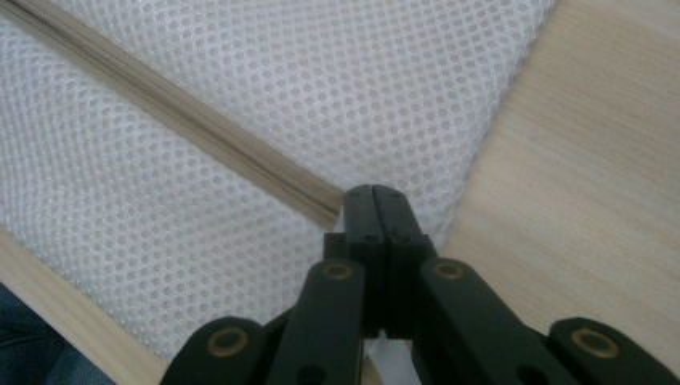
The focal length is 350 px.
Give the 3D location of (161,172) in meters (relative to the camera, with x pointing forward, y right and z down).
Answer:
(0.125, -0.064, -0.007)

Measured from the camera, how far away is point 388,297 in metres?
0.073

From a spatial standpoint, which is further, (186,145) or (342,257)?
(186,145)

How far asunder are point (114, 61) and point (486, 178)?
0.149 m

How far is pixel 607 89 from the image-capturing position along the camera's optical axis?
110 mm

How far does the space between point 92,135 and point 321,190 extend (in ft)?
0.314

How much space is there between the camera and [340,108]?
11.1 cm

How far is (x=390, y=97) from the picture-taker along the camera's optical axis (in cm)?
11.4

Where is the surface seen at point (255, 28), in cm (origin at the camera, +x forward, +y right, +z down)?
(13.2, -3.2, -6.2)

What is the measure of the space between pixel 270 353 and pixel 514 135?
10.1 centimetres

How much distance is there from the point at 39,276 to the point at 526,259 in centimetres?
17.8

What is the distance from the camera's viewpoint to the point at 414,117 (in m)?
0.109

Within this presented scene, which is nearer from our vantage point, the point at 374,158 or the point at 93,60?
the point at 374,158

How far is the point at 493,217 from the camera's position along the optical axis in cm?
11.1

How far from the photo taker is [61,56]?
0.141 m

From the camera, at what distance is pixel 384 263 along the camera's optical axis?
7.2 centimetres
